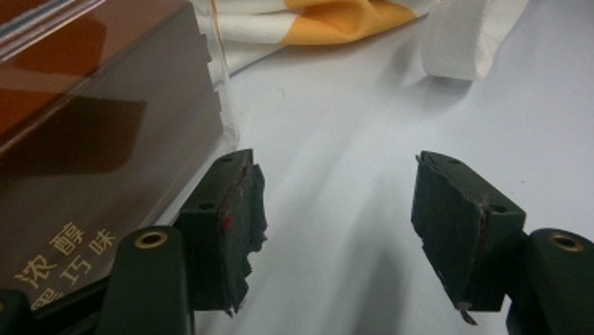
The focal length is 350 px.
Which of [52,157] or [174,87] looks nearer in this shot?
[52,157]

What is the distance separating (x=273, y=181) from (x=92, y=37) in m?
0.073

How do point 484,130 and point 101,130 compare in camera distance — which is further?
point 484,130

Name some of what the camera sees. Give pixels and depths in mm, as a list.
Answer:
- brown chocolate box (66, 135): 76 mm

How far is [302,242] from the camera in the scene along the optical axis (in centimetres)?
11.9

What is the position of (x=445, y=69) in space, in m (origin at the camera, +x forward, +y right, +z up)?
(0.153, 0.066, 0.043)

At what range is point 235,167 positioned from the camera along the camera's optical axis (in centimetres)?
8.3

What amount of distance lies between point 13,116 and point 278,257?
0.260 ft

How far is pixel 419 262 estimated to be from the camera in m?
0.115

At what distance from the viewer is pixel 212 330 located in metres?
0.103

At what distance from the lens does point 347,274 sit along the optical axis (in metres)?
0.113

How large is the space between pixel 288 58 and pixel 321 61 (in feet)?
0.056

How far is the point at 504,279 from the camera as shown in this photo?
2.77 inches

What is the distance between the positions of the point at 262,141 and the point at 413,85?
7.8 cm

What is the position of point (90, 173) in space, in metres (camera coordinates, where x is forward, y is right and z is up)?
(0.085, -0.050, -0.002)

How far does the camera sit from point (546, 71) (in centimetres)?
17.4

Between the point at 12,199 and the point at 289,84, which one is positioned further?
the point at 289,84

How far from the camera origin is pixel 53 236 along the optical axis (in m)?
0.082
